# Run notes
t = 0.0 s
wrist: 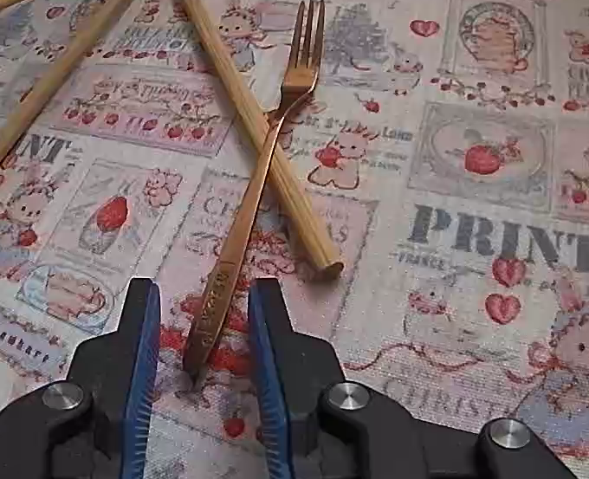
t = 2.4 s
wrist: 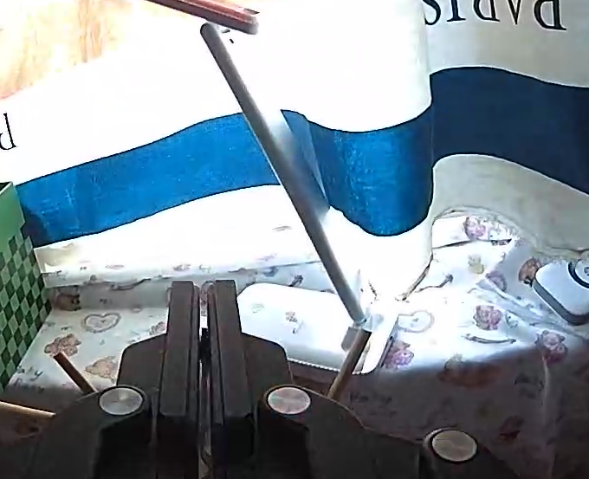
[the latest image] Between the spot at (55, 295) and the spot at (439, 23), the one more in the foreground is the spot at (439, 23).
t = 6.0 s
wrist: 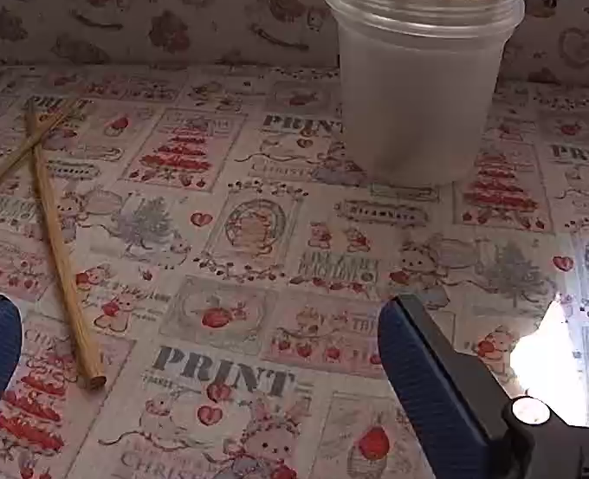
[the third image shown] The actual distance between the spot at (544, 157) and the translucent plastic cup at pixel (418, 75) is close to 0.11 meters.
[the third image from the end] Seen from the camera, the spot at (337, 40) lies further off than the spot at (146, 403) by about 0.09 meters.
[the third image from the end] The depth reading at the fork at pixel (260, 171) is 0.15 meters.
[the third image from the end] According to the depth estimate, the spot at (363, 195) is 0.15 meters from the camera.
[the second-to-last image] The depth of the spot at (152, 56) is 0.37 meters.
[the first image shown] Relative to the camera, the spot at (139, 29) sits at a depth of 0.21 meters.
